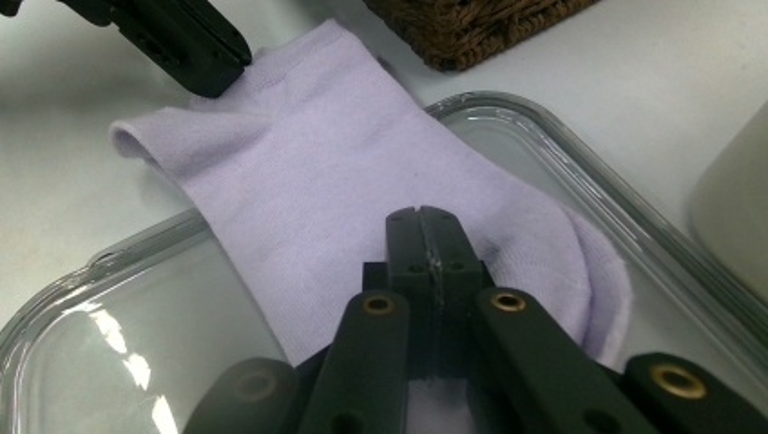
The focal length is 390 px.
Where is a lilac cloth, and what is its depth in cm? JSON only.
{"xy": [303, 156], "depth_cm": 12.9}
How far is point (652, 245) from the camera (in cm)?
11.7
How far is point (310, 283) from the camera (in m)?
0.100
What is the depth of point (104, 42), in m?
0.204
